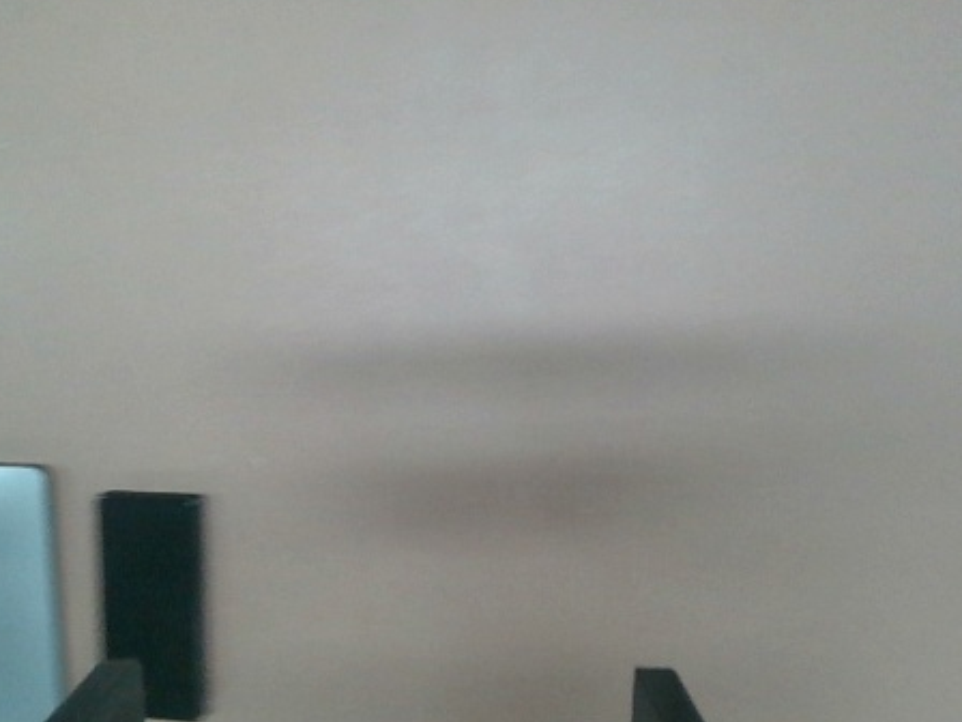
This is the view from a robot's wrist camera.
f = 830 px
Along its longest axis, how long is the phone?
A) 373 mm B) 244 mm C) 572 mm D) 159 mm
D)
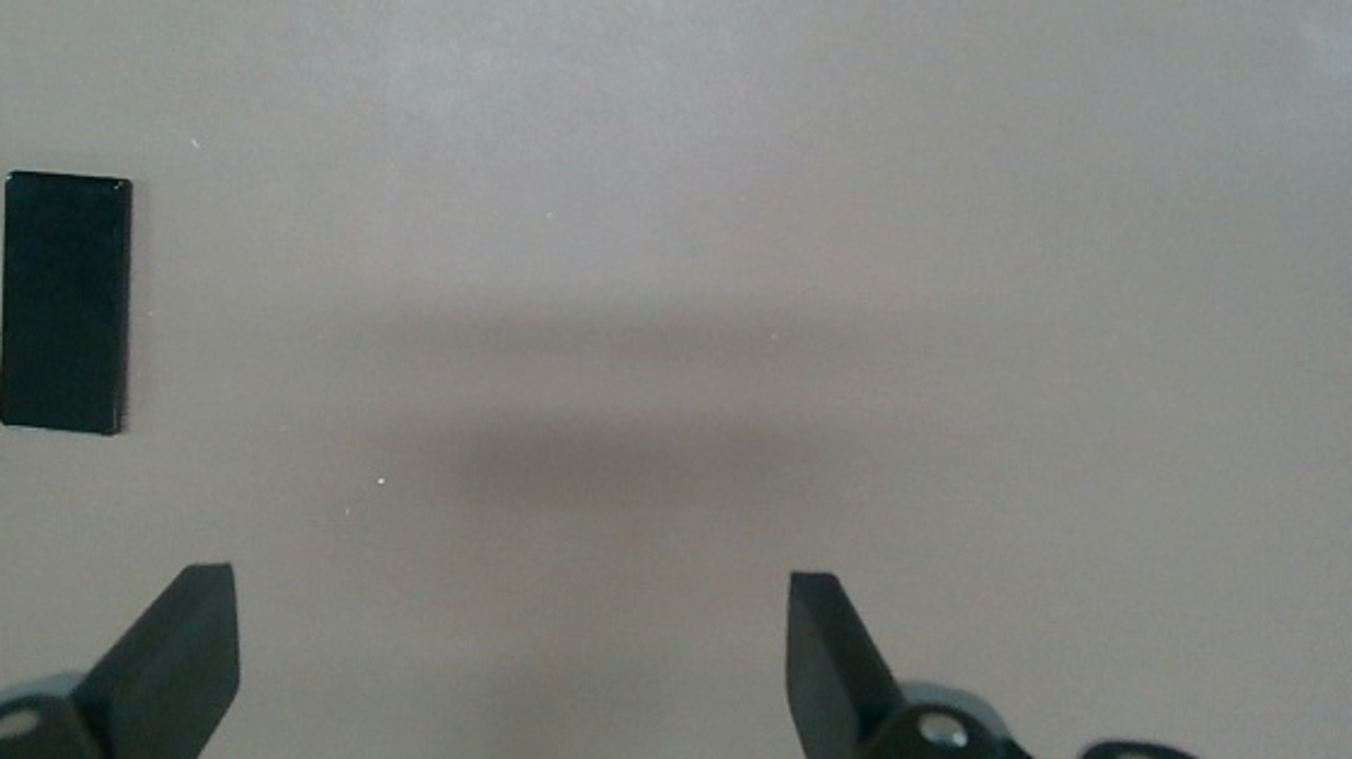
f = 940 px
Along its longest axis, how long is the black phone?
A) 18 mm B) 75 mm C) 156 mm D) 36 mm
C)
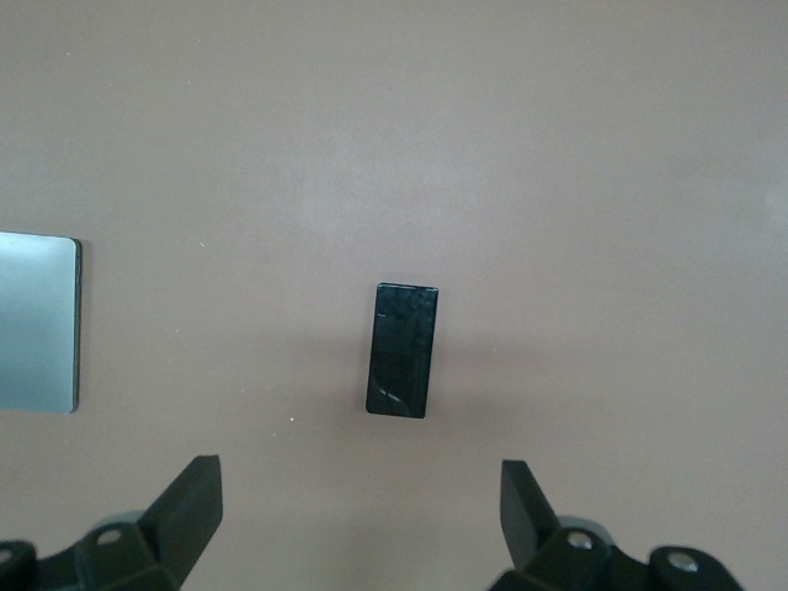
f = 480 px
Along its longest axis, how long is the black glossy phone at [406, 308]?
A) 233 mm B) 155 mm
B)
